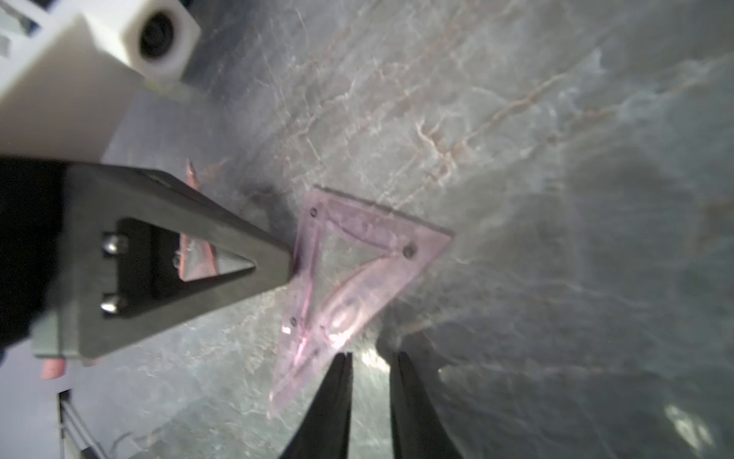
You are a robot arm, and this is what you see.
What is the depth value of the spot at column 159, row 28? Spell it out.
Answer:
four inches
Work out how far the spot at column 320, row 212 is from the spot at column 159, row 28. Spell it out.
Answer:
three inches
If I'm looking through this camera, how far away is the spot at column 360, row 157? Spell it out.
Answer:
four inches
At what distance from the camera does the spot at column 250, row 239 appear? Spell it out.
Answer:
four inches
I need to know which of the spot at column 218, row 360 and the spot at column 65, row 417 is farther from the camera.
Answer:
the spot at column 65, row 417
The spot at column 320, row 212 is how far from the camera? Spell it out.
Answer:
five inches
